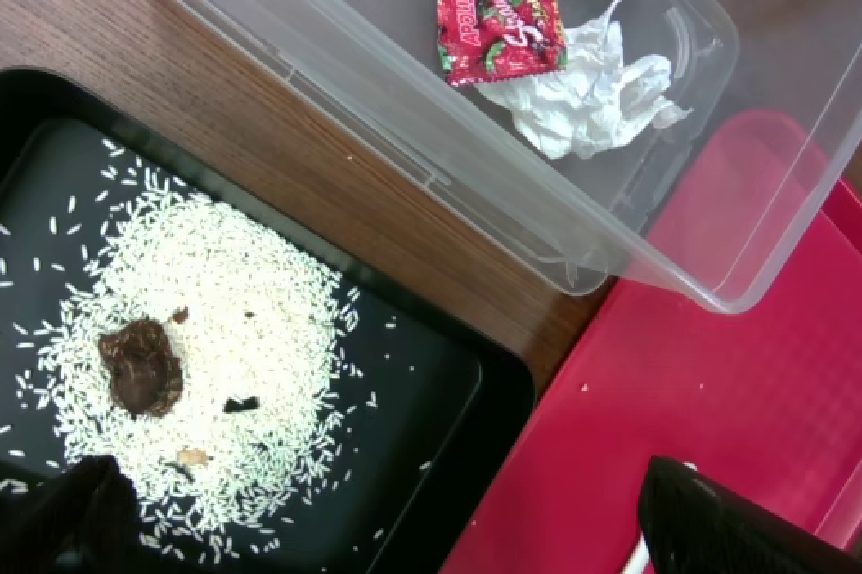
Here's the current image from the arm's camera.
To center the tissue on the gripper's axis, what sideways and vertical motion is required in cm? Right by 9.2 cm; up by 4.2 cm
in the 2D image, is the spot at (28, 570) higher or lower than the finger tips Lower
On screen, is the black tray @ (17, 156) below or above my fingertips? Above
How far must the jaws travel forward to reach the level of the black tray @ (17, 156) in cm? About 15.1 cm
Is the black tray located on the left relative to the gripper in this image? Yes
